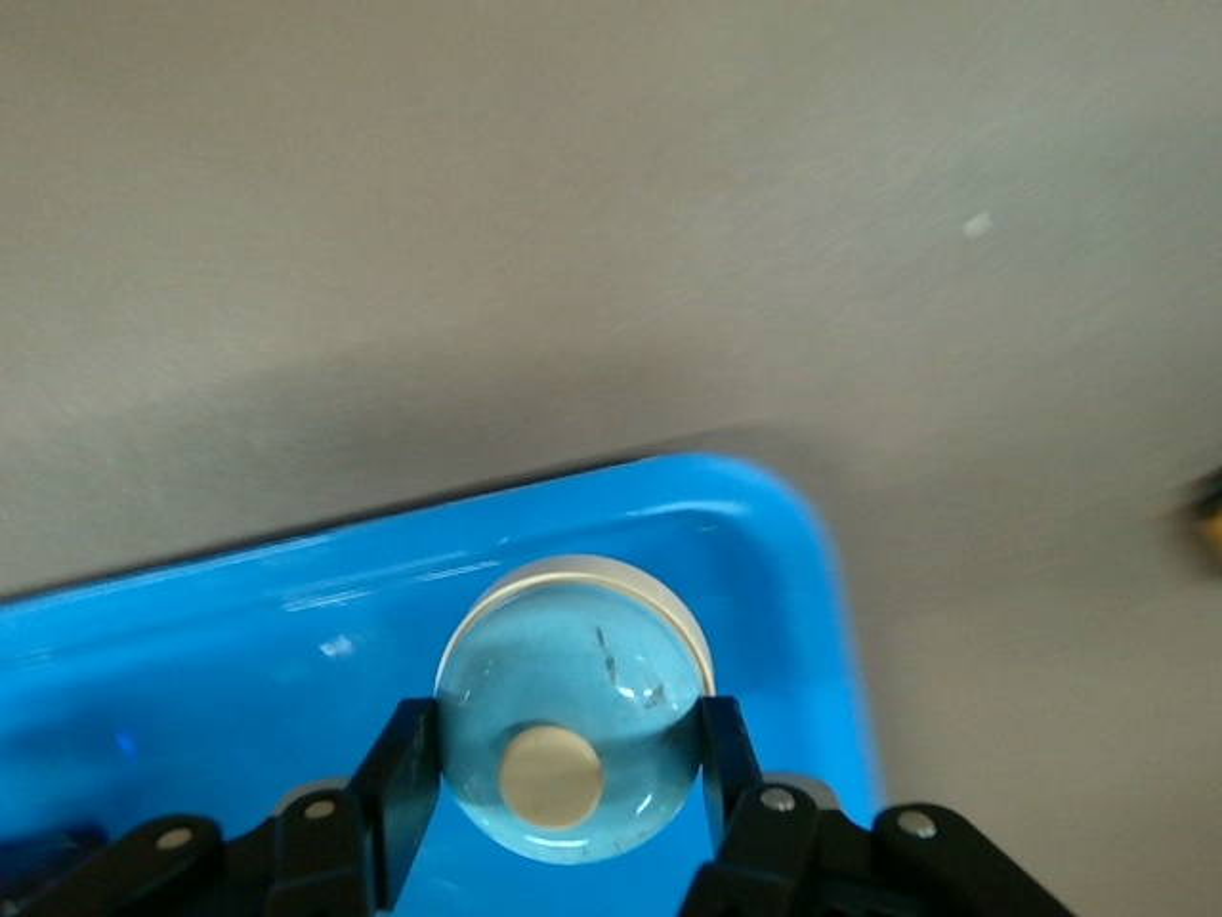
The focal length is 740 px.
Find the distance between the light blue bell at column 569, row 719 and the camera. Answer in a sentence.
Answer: Relative to the camera, the light blue bell at column 569, row 719 sits at a depth of 5.4 in.
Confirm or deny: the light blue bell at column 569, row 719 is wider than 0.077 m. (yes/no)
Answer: No
